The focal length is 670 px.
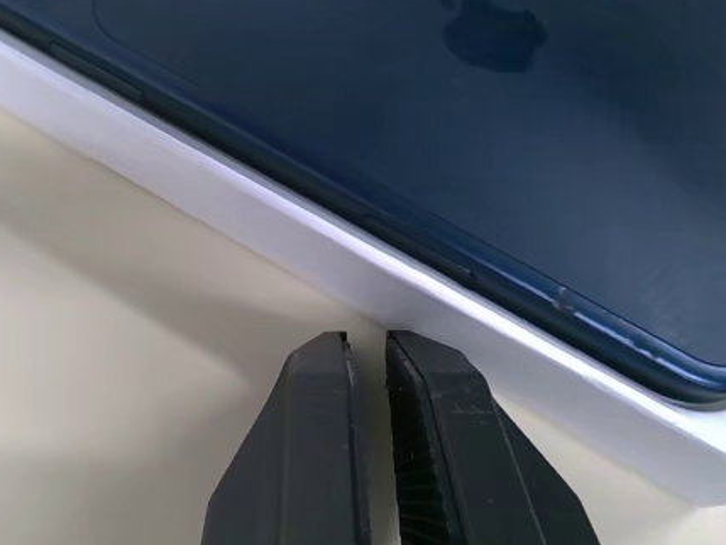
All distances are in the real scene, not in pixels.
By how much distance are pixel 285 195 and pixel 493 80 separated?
0.039m

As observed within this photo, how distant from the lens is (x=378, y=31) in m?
0.104

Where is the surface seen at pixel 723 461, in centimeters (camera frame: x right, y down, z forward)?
(4.5, 2.4, 8.5)

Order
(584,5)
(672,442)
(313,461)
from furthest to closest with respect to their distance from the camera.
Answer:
(584,5) > (672,442) > (313,461)

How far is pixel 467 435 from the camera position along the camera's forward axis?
0.068 m

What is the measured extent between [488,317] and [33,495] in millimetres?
67

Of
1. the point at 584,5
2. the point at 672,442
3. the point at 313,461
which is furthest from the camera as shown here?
the point at 584,5

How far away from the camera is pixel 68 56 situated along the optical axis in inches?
3.70

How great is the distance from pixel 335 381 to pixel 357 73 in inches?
1.90

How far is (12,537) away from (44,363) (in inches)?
1.00

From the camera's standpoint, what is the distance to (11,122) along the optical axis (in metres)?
0.110

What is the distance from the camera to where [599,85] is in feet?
0.359

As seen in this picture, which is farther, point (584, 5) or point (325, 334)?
point (584, 5)

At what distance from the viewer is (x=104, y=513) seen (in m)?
0.088

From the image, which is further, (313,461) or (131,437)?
(131,437)

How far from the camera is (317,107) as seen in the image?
0.313ft

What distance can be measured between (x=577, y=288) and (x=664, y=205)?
0.021m

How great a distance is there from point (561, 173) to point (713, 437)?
4.0 cm

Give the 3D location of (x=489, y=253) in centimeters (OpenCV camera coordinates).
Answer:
(1.7, -0.2, 9.0)

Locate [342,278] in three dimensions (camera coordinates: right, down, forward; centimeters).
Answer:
(-0.3, 0.1, 9.6)

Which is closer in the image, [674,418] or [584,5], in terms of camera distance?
[674,418]

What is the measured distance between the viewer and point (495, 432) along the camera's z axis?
2.72 inches

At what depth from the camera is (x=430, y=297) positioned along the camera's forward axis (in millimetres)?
89
